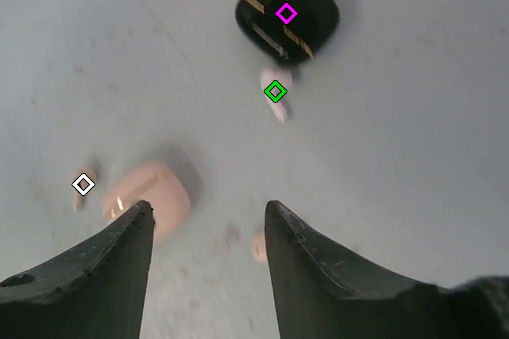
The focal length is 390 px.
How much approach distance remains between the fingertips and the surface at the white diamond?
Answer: approx. 6.7 centimeters
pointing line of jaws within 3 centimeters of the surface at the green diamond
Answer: no
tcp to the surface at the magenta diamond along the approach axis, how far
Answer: approx. 10.8 centimeters
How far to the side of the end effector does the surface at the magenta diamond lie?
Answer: right 4.2 centimeters
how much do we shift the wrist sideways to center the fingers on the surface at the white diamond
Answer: left 8.1 centimeters
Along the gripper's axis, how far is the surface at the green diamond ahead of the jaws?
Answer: approx. 9.4 centimeters
